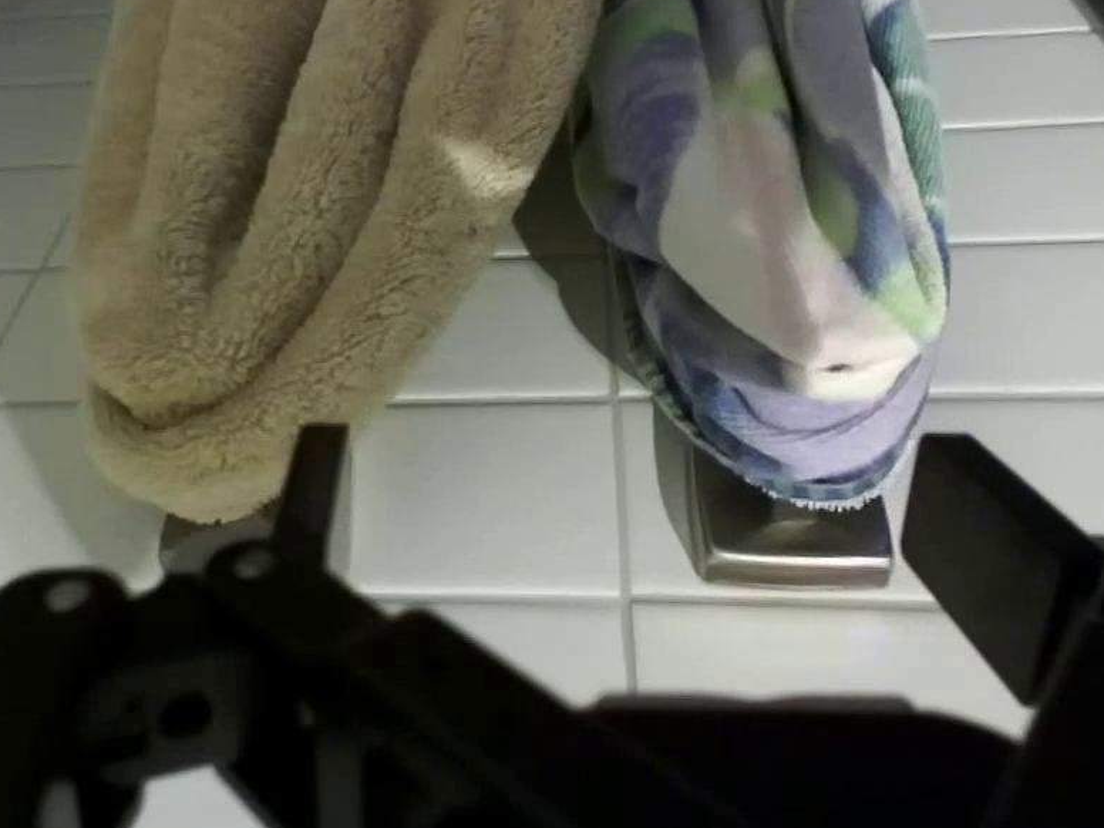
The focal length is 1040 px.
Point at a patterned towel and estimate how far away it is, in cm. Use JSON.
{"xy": [760, 137], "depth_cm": 27.2}
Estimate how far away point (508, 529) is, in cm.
31.0
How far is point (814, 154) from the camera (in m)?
0.265
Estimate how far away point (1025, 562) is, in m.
0.130
